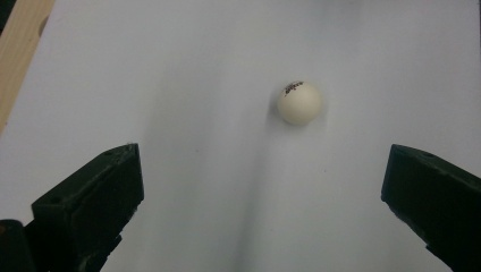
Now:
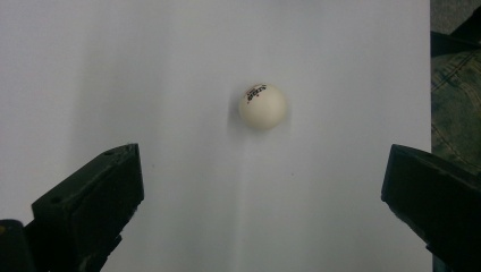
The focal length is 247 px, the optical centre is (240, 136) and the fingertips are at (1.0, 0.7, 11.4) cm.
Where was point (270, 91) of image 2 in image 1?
[306, 86]
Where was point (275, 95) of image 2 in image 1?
[310, 91]
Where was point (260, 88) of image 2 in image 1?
[297, 84]
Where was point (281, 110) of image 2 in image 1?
[316, 105]
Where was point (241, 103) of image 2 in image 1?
[279, 96]
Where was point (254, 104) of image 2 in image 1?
[290, 97]
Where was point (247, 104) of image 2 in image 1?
[284, 97]
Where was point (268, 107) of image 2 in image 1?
[302, 100]
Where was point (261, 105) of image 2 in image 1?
[296, 98]
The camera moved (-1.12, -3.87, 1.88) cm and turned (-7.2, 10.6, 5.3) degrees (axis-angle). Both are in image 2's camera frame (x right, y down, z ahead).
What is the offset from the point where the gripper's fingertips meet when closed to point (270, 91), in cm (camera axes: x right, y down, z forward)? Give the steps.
Same point in image 1: (306, 86)
Lens distortion: small
With the camera's turn undone = (306, 86) rotated by (7.2, -10.6, -5.3) degrees = (254, 51)
Disparity in y = 51 - 91 = -40 px
Pixels from centre = 51 - 136 = -85 px
Depth = (focal length * move down - pixels from centre * move ahead) / disparity = (247 * (-3.87) - (-85) * 1.88) / (-40) = (-955.89 - (-159.8)) / (-40) = -796.09 / (-40) = 19.9 cm
Right of the camera = (x - centre x) * depth / focal length = (270 - 240) * 19.9 / 247 = 2.4 cm
Down from the camera = (y - centre y) * depth / focal length = (91 - 136) * 19.9 / 247 = -3.6 cm
From the fingertips = (right, down, depth) - fingertips = (2.4, -3.6, 19.9) - (1.0, 0.7, 11.4) = (1.4, -4.3, 8.5) cm
Between the fingers? no
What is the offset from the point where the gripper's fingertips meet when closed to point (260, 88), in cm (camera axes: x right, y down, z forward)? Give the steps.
Same point in image 1: (297, 84)
Lens distortion: small
With the camera's turn undone = (297, 84) rotated by (7.2, -10.6, -5.3) degrees = (245, 49)
Disparity in y = 49 - 88 = -39 px
Pixels from centre = 49 - 136 = -87 px
Depth = (focal length * move down - pixels from centre * move ahead) / disparity = (247 * (-3.87) - (-87) * 1.88) / (-39) = (-955.89 - (-163.56)) / (-39) = -792.33 / (-39) = 20.3 cm
Right of the camera = (x - centre x) * depth / focal length = (260 - 240) * 20.3 / 247 = 1.6 cm
Down from the camera = (y - centre y) * depth / focal length = (88 - 136) * 20.3 / 247 = -3.9 cm
From the fingertips = (right, down, depth) - fingertips = (1.6, -3.9, 20.3) - (1.0, 0.7, 11.4) = (0.6, -4.6, 8.9) cm
Between the fingers? no
